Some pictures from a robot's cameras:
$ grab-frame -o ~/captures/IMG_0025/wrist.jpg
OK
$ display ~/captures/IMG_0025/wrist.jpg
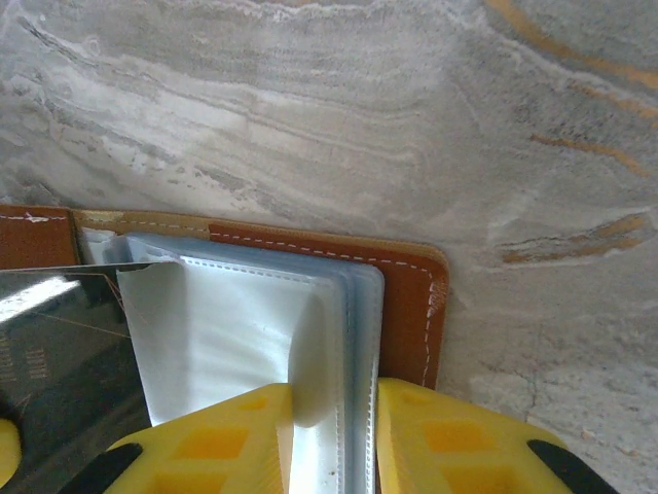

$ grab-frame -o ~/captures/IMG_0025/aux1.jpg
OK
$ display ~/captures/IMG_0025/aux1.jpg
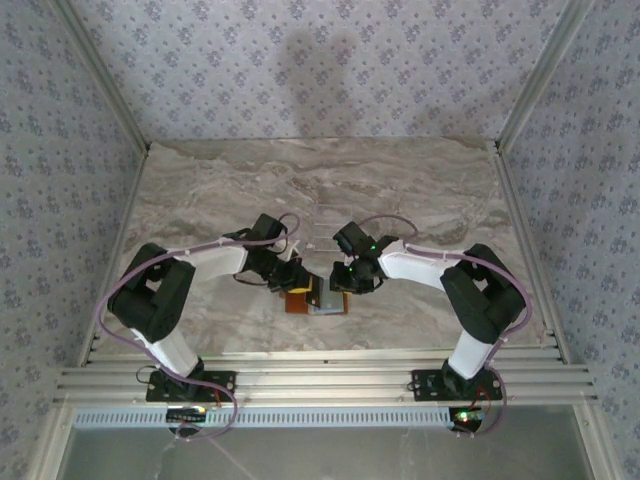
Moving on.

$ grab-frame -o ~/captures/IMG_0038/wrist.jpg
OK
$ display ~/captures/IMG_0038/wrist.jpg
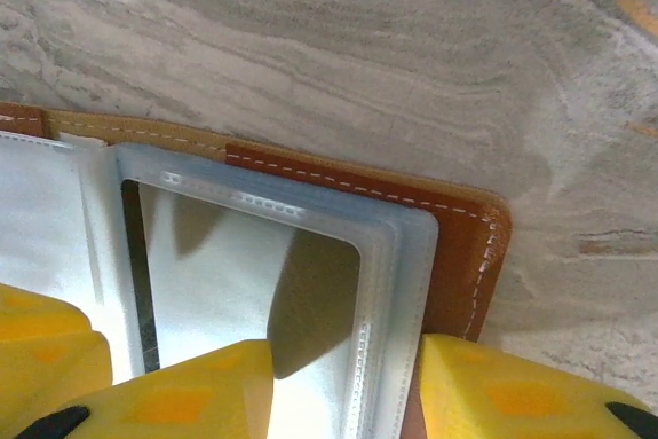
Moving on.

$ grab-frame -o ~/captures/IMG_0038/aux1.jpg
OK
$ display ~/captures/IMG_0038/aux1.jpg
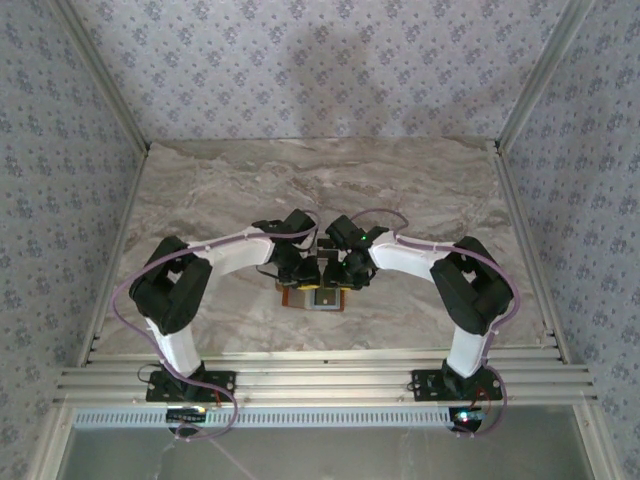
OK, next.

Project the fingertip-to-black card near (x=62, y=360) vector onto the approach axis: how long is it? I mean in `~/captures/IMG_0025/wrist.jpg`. roughly 0.2 inches
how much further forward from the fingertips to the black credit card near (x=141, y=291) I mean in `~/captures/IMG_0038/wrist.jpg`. roughly 0.8 inches
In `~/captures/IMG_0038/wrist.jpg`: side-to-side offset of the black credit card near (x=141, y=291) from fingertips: left: 2.0 inches
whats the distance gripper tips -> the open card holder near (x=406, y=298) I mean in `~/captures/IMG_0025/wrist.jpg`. roughly 1.2 inches
